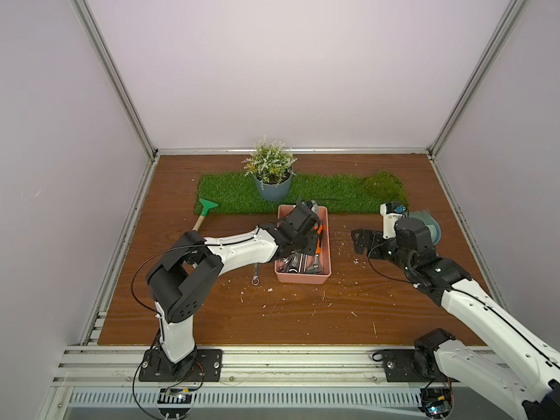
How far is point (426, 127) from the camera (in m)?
1.164
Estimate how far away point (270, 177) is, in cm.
99.2
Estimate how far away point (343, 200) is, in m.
1.054
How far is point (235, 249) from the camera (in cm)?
55.3
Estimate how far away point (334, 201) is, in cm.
105.2
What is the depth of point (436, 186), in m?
1.124
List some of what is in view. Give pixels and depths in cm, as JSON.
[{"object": "potted plant in grey pot", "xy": [271, 163], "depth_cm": 94.7}]
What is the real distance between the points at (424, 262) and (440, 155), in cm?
78.8
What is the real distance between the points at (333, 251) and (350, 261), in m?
0.059
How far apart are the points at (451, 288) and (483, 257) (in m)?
0.586
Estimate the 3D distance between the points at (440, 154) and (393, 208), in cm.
67.3
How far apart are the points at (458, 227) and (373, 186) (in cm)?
30.9
